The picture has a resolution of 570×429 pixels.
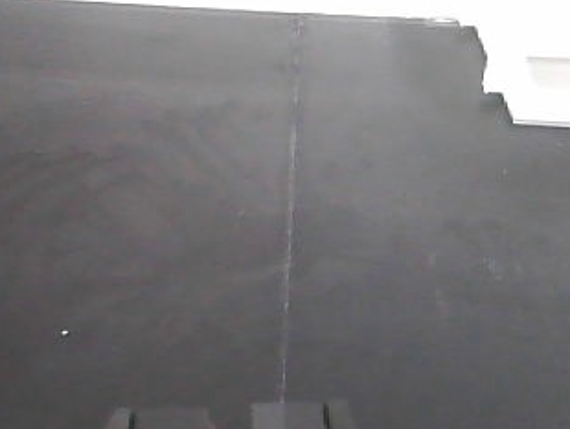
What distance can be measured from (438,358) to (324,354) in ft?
0.154

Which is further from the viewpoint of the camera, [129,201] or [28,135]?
[28,135]

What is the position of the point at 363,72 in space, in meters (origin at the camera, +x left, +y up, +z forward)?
(-0.055, 0.100, 0.653)

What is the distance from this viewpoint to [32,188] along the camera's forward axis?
0.487 metres

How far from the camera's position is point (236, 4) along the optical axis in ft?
2.528

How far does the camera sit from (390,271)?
0.435m

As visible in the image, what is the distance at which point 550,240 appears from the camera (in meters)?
0.468

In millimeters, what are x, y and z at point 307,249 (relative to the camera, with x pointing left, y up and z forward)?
(-11, -17, 448)

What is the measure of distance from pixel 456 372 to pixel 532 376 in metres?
0.030

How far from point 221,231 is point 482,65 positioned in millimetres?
304

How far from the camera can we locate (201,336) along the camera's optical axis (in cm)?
38.4

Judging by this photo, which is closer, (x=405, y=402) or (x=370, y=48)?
(x=405, y=402)

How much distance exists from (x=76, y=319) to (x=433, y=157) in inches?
9.68

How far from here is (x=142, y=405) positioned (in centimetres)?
34.5

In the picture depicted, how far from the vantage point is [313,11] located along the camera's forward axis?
2.527 ft

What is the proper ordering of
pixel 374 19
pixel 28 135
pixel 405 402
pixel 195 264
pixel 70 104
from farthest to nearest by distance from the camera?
pixel 374 19 → pixel 70 104 → pixel 28 135 → pixel 195 264 → pixel 405 402

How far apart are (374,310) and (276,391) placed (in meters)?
0.071

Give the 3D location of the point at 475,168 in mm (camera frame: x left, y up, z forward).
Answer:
(-108, 26, 532)

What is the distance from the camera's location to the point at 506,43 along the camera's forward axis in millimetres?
594

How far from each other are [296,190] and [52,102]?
191 mm

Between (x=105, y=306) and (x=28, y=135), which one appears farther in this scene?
(x=28, y=135)

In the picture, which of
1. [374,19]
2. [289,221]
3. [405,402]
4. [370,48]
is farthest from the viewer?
[374,19]

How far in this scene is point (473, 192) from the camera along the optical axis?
0.507 m
